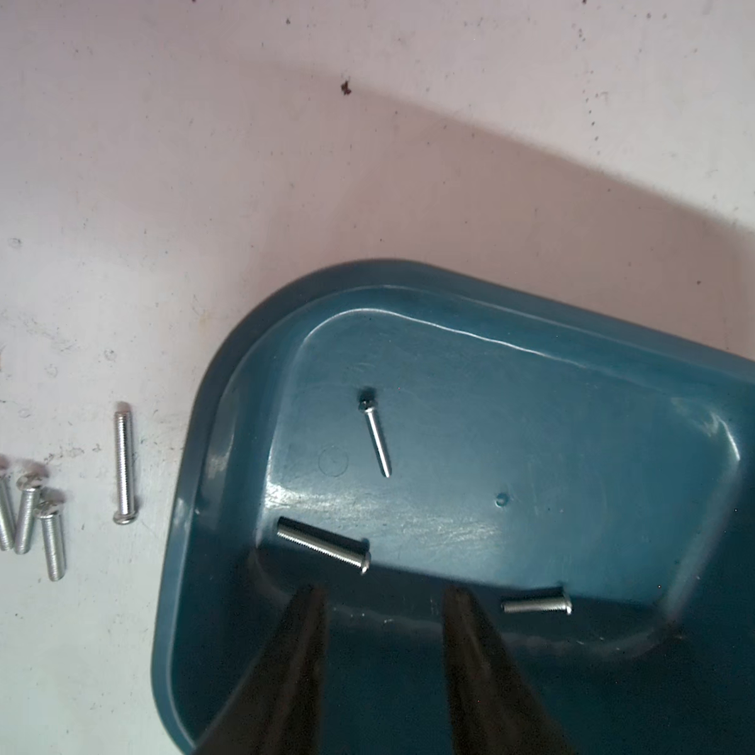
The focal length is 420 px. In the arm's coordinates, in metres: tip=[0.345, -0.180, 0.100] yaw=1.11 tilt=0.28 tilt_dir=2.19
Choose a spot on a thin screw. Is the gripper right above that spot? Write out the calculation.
Thin screw: pixel (377, 438)
Where the gripper would land: (353, 449)
Error right in the image: about 0.010 m
Error up in the image: about 0.005 m
Image right, in the arm's axes = (cos(yaw), sin(yaw)) = (cos(1.11), sin(1.11)) = (0.445, 0.896)
Image up, in the arm's axes = (-sin(yaw), cos(yaw)) = (-0.896, 0.445)
Move = error right * image right + error up * image up = 0.010 * (0.445, 0.896) + 0.005 * (-0.896, 0.445) = (0.000, 0.011) m
Goal = tip + move = (0.345, -0.180) + (0.000, 0.011) = (0.345, -0.169) m
Distance to move = sqrt(0.000^2 + 0.011^2) = 0.011 m
Lined up (within 0.02 m)? 0.011 < 0.02, so yes
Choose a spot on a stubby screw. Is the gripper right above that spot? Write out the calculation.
Stubby screw: pixel (324, 548)
Where the gripper would land: (353, 449)
Error right in the image: about -0.014 m
Error up in the image: about -0.044 m
Image right, in the arm's axes = (cos(yaw), sin(yaw)) = (cos(1.11), sin(1.11)) = (0.445, 0.896)
Image up, in the arm's axes = (-sin(yaw), cos(yaw)) = (-0.896, 0.445)
Move = error right * image right + error up * image up = -0.014 * (0.445, 0.896) + (-0.044) * (-0.896, 0.445) = (0.033, -0.032) m
Goal = tip + move = (0.345, -0.180) + (0.033, -0.032) = (0.378, -0.212) m
Distance to move = sqrt(0.033^2 + (-0.032)^2) = 0.046 m
Lined up (within 0.02 m)? 0.046 >= 0.02, so no
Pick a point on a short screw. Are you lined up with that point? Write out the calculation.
Short screw: pixel (537, 605)
Where the gripper would land: (353, 449)
Error right in the image: about 0.087 m
Error up in the image: about -0.080 m
Image right, in the arm's axes = (cos(yaw), sin(yaw)) = (cos(1.11), sin(1.11)) = (0.445, 0.896)
Image up, in the arm's axes = (-sin(yaw), cos(yaw)) = (-0.896, 0.445)
Move = error right * image right + error up * image up = 0.087 * (0.445, 0.896) + (-0.080) * (-0.896, 0.445) = (0.110, 0.042) m
Goal = tip + move = (0.345, -0.180) + (0.110, 0.042) = (0.455, -0.138) m
Distance to move = sqrt(0.110^2 + 0.042^2) = 0.118 m
Lined up (within 0.02 m)? 0.118 >= 0.02, so no
